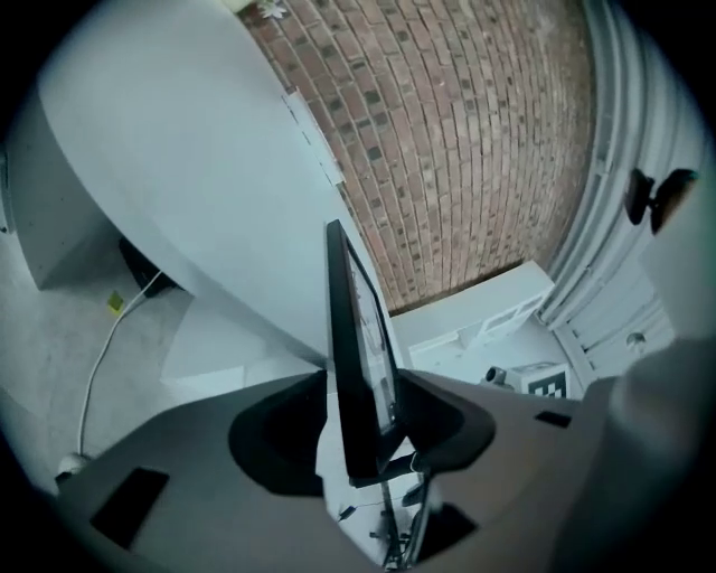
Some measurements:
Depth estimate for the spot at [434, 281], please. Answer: 41.4 in
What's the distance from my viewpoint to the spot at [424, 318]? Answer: 41.7 in
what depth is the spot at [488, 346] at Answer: 63.5 in
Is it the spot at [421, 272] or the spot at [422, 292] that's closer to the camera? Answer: the spot at [421, 272]
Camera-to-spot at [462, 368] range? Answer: 66.8 in
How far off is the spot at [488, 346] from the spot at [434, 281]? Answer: 53.9 in
